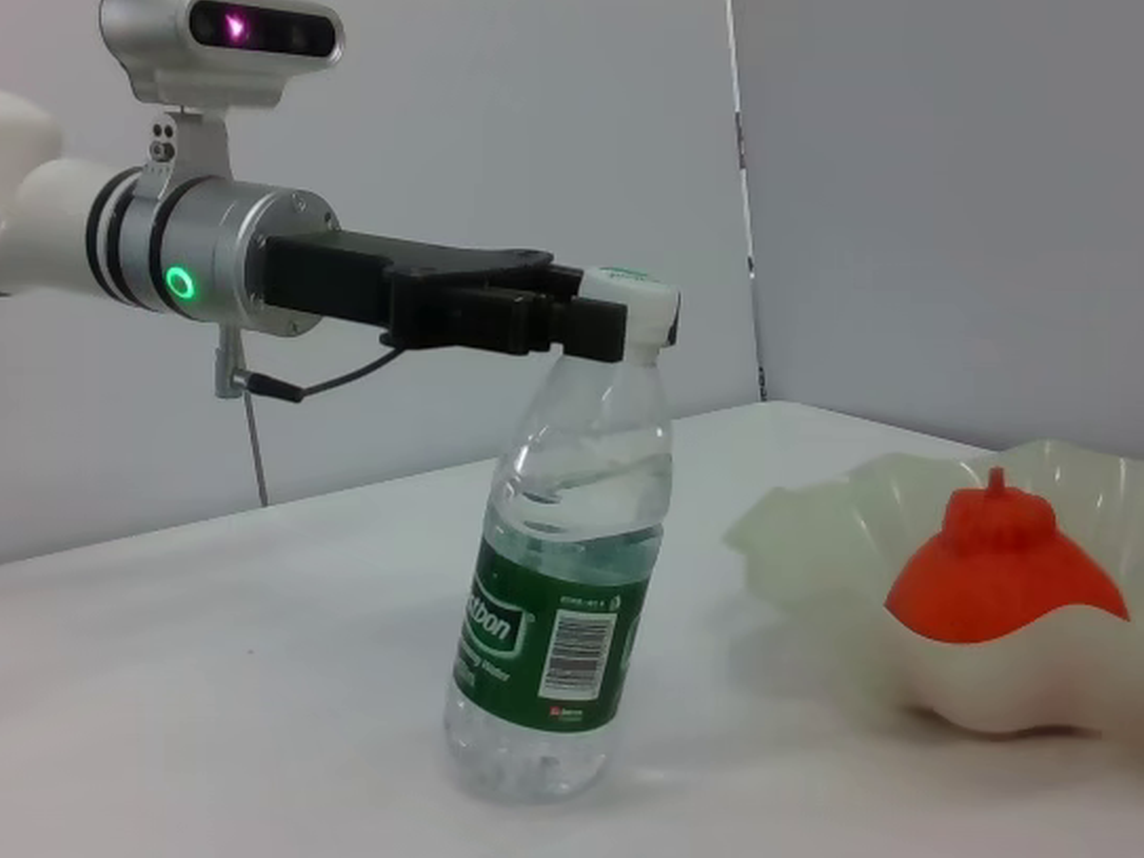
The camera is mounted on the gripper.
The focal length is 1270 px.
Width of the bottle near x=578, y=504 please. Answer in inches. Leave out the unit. 2.2
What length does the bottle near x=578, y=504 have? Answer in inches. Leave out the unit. 7.2
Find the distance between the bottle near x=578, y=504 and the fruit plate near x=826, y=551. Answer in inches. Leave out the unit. 7.4
